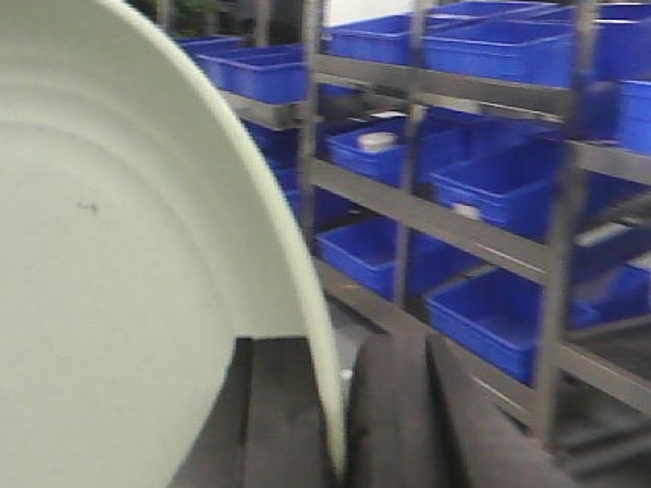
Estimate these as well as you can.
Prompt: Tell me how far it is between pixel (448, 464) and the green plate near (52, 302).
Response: 11.5 cm.

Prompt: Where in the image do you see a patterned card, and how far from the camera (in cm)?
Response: I can't find the patterned card in this picture.

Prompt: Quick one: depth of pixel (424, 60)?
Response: 232.0 cm.

